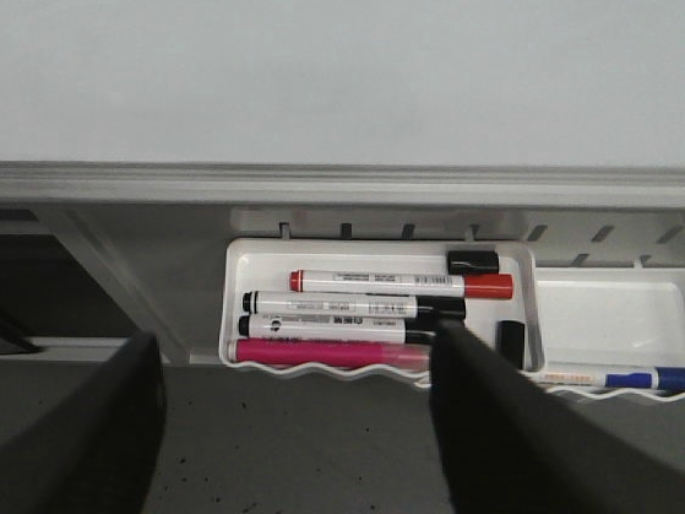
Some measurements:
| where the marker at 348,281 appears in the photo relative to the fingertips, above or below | above |
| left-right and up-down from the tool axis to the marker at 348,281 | right by 0.04 m, then down by 0.11 m |
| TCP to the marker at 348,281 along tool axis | 0.25 m |
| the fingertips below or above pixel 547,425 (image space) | above |
